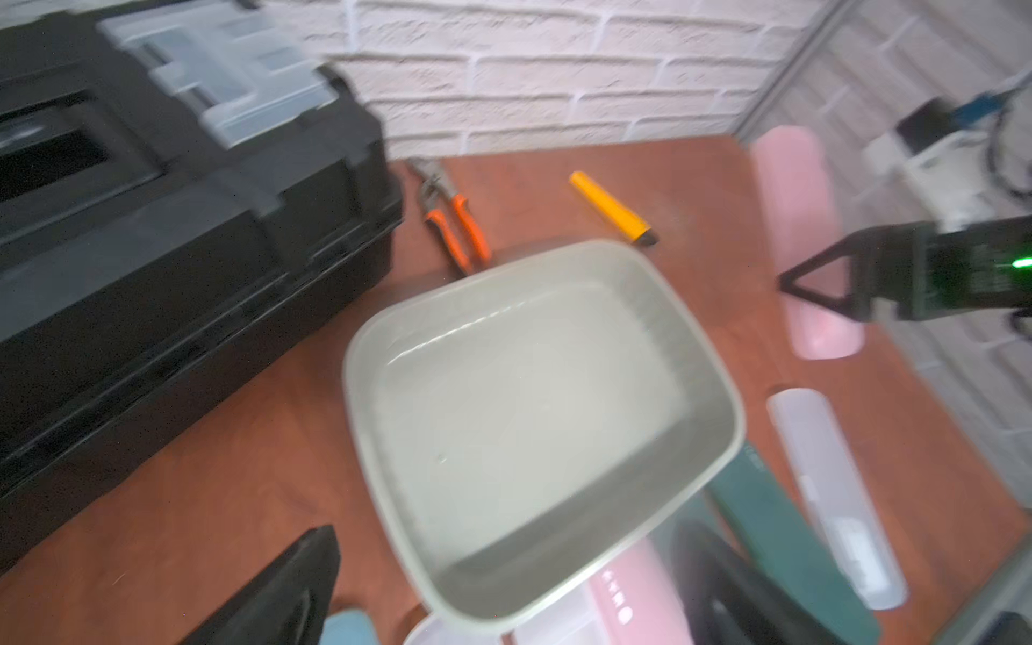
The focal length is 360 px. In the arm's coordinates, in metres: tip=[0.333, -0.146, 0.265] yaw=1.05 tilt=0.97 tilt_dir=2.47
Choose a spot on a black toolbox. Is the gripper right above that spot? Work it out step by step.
Black toolbox: pixel (202, 193)
Where the gripper would land: (449, 535)
Gap right in the picture ≈ -0.164 m
Gap up in the picture ≈ 0.164 m
Picture right, in the arm's axes = (cos(yaw), sin(yaw)) = (cos(1.05), sin(1.05)) = (0.498, 0.867)
Picture up, in the arm's axes = (-sin(yaw), cos(yaw)) = (-0.867, 0.498)
Move = gap right * picture right + gap up * picture up = -0.164 * (0.498, 0.867) + 0.164 * (-0.867, 0.498) = (-0.224, -0.061) m
New position = tip + move = (0.333, -0.146) + (-0.224, -0.061) = (0.109, -0.207) m
Length of the move = sqrt((-0.224)^2 + (-0.061)^2) = 0.232 m
Lined up (within 0.02 m)? 0.232 >= 0.02, so no
